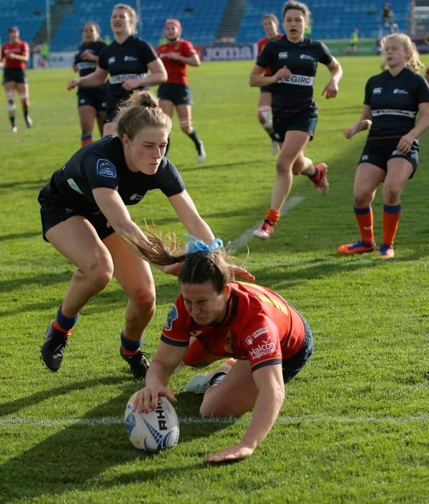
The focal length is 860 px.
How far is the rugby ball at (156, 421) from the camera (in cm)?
396.9
